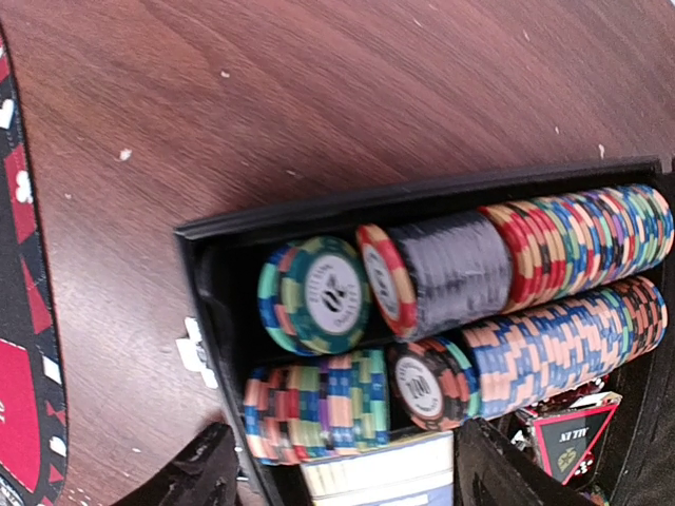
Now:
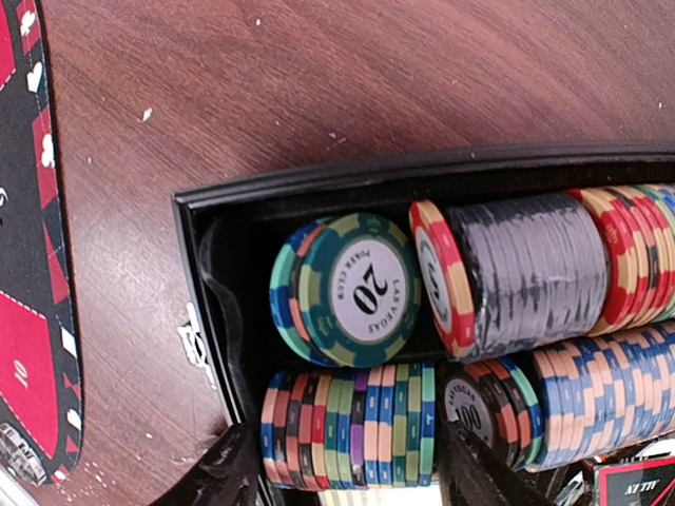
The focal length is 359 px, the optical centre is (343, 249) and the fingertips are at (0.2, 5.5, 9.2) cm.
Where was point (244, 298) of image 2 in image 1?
[235, 309]
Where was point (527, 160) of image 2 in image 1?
[446, 189]
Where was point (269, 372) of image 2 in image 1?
[250, 369]
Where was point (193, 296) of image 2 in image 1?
[195, 311]
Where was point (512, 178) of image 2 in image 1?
[435, 203]
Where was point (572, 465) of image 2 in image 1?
[508, 417]
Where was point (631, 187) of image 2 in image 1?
[526, 201]
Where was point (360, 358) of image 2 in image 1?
[333, 346]
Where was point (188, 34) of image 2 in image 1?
[160, 82]
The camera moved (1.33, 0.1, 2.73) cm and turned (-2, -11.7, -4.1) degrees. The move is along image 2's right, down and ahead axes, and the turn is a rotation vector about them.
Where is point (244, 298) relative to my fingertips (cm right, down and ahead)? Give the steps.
Same point in image 1: (235, 309)
Lens distortion: small
Without the rotation = (235, 309) rotated by (2, 11.7, 4.1) degrees = (308, 289)
Disparity in x = 308 − 244 = 64 px
Pixels from centre = 308 − 343 = -35 px
Depth = (focal length × move right − pixels from centre × move ahead) ÷ disparity = (359 × 1.33 − (-35) × 2.73) ÷ 64 = (477.47 − (-95.55)) ÷ 64 = 573.02 ÷ 64 = 9.0 cm
Right of the camera = (x − centre x) × depth ÷ focal length = (244 − 343) × 9.0 ÷ 359 = -2.5 cm
Down from the camera = (y − centre y) × depth ÷ focal length = (298 − 249) × 9.0 ÷ 359 = 1.2 cm
From the fingertips = (right, down, depth) − fingertips = (-2.5, 1.2, 9.0) − (0.2, 5.5, 9.2) = (-2.7, -4.3, -0.2) cm
If I closed now, would that point be between the fingertips? no
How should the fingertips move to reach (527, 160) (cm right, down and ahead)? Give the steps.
Same point in image 1: (446, 189)
Lens distortion: too large to triangulate
Depth by eye ≈ 7.3 cm
Right of the camera ≈ 4.2 cm
Down from the camera ≈ -2.0 cm
From the fingertips = (right, down, depth) − fingertips = (4.2, -2.0, 7.3) − (0.2, 5.5, 9.2) = (4.0, -7.5, -1.9) cm
If I closed now, would that point be between the fingertips? no
